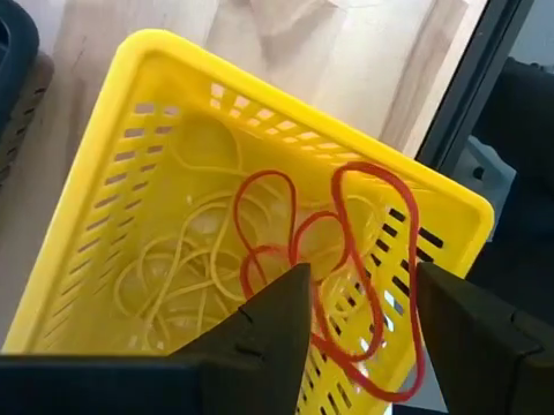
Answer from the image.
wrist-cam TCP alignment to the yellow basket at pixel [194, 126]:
6.0 centimeters to the left, then 3.8 centimeters up
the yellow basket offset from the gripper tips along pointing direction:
4.0 centimeters
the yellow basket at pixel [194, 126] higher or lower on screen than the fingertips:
higher
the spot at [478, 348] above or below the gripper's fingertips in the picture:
below
